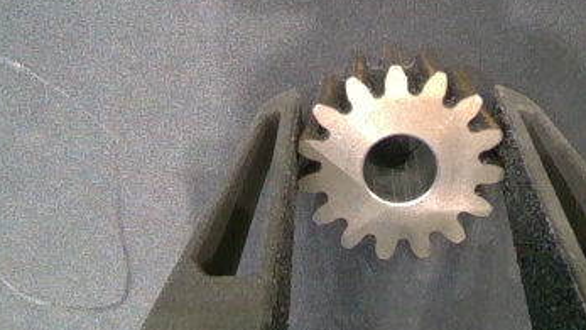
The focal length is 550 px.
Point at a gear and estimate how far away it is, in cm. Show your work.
Pixel: (401, 173)
Opposite edges: (401, 66), (401, 239)
Apparent size = 239 − 66 = 173 px
Physical size ≈ 3.7 cm
Distance = focal length × physical size ÷ apparent size = 550 × 3.7 ÷ 173 = 11.8 cm
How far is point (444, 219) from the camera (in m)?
0.11
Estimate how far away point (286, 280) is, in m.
0.09
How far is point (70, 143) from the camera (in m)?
0.14
